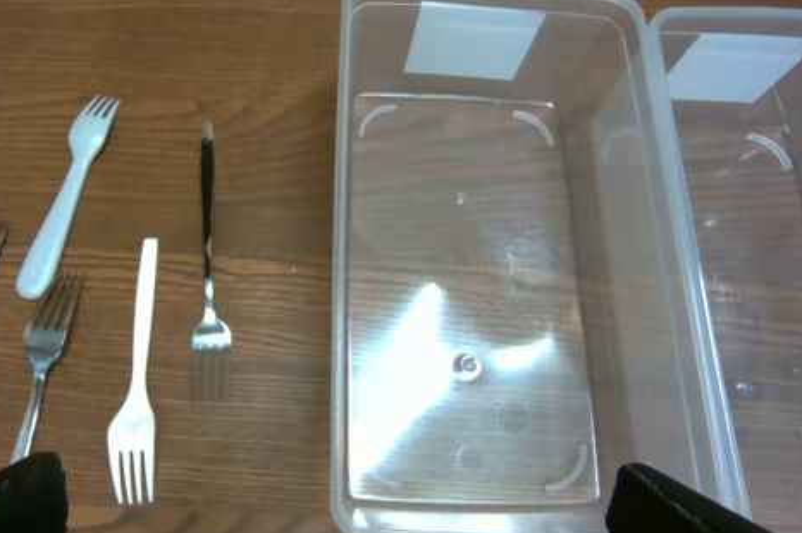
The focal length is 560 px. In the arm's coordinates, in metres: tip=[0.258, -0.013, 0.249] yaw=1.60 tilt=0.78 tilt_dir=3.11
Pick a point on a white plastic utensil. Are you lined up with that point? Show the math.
White plastic utensil: at (92, 124)
Spot straight below the gripper: (311, 473)
Gap right in the image: about -0.161 m
Gap up in the image: about 0.232 m
Image right, in the arm's axes = (cos(yaw), sin(yaw)) = (cos(1.60), sin(1.60)) = (-0.029, 1.000)
Image up, in the arm's axes = (-sin(yaw), cos(yaw)) = (-1.000, -0.029)
Move = gap right * image right + gap up * image up = -0.161 * (-0.029, 1.000) + 0.232 * (-1.000, -0.029) = (-0.227, -0.168) m
Goal = tip + move = (0.258, -0.013) + (-0.227, -0.168) = (0.031, -0.181) m
Length of the move = sqrt((-0.227)^2 + (-0.168)^2) = 0.282 m
Lined up (within 0.02 m)? 0.282 >= 0.02, so no
